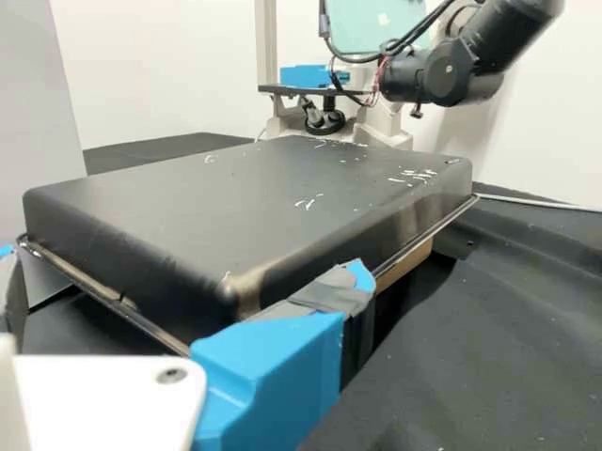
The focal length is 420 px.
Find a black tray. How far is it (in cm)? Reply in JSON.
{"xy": [234, 206], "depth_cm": 31.4}
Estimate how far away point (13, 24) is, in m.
0.346
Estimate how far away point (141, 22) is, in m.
1.141
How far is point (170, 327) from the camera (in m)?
0.242
